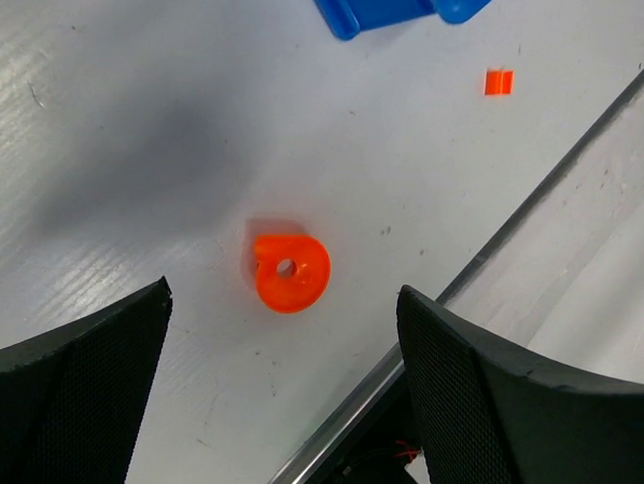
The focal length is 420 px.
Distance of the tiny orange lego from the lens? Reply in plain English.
From the viewpoint of this photo, the tiny orange lego is 29.5 centimeters away.
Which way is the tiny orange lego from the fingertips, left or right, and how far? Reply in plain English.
The off-center distance of the tiny orange lego from the gripper centerline is 14.6 centimeters to the right.
